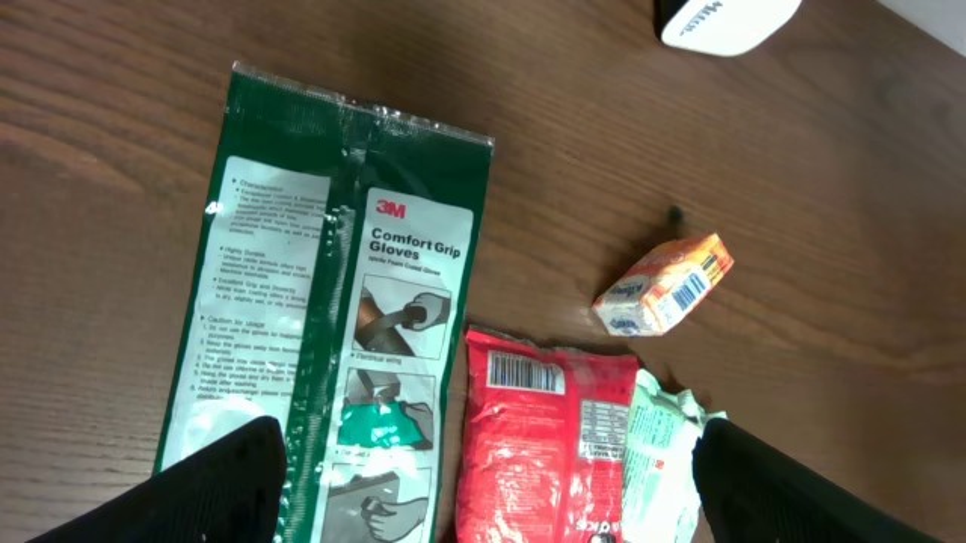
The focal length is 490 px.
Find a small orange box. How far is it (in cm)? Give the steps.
Location: (672, 278)
Endpoints: (612, 333), (718, 237)
Size in the image = sqrt((718 - 612)**2 + (333 - 237)**2) = 143 px
Real size ~ 8.6 cm
Distance from the camera = focal length * real size / size in the image = 490 * 8.6 / 143 = 29.5 cm
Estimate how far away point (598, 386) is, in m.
0.280
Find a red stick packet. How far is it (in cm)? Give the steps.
Location: (538, 495)
Endpoints: (465, 436), (623, 445)
Size in the image = sqrt((623 - 465)**2 + (445 - 436)**2) = 158 px
Real size ~ 9.0 cm
Distance from the camera = focal length * real size / size in the image = 490 * 9.0 / 158 = 27.9 cm
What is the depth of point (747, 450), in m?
0.077
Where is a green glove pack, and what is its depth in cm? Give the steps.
Location: (343, 205)
Endpoints: (192, 289), (456, 339)
Size in the image = sqrt((456 - 192)**2 + (339 - 289)**2) = 269 px
Real size ~ 13.3 cm
Distance from the camera = focal length * real size / size in the image = 490 * 13.3 / 269 = 24.2 cm
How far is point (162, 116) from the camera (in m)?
0.238
